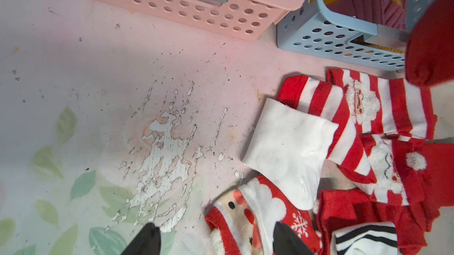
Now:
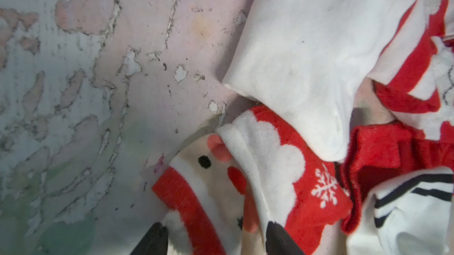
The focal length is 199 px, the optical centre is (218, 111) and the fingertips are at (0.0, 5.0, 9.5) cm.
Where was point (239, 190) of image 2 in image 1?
[250, 222]
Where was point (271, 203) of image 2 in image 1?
[268, 231]
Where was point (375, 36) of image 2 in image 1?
[320, 142]
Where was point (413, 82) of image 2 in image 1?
[355, 164]
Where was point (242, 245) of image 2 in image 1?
out of view
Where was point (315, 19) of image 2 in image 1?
[288, 133]
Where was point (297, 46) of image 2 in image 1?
[280, 146]
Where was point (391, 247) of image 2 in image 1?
out of view
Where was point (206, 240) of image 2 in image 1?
[233, 247]
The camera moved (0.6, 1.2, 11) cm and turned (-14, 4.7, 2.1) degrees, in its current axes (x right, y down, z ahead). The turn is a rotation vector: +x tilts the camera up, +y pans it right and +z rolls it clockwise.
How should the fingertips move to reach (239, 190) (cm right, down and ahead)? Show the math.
Match in image 1: (250, 222)
Lens distortion: small, but non-square pixels can throw off triangulation
Estimated depth ≈ 10.4 cm
Right of the camera ≈ 1.1 cm
Down from the camera ≈ 3.9 cm
From the fingertips = (right, down, depth) − fingertips = (1.1, 3.9, 10.4) − (0.0, 5.0, 9.5) = (1.1, -1.1, 0.9) cm
Would closing now pinch that exact spot? maybe
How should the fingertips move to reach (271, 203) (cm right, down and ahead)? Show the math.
Match in image 1: (268, 231)
Lens distortion: small, but non-square pixels can throw off triangulation
Estimated depth ≈ 10.0 cm
Right of the camera ≈ 2.7 cm
Down from the camera ≈ 4.3 cm
From the fingertips = (right, down, depth) − fingertips = (2.7, 4.3, 10.0) − (0.0, 5.0, 9.5) = (2.7, -0.7, 0.5) cm
Would closing now pinch that exact spot? maybe
